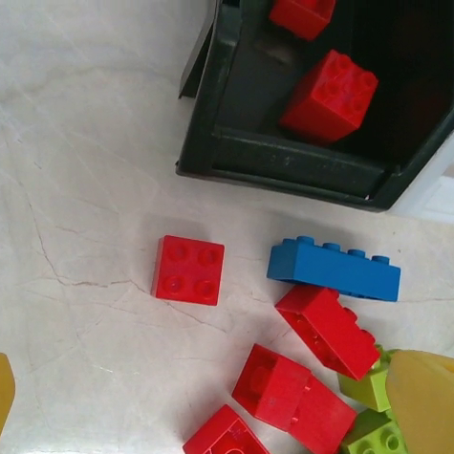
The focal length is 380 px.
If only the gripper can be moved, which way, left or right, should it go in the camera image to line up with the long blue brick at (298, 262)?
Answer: right
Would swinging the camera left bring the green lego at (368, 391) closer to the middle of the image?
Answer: no
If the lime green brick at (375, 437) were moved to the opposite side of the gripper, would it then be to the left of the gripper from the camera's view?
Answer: yes
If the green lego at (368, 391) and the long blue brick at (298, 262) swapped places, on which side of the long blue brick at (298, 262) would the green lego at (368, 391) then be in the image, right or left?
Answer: left
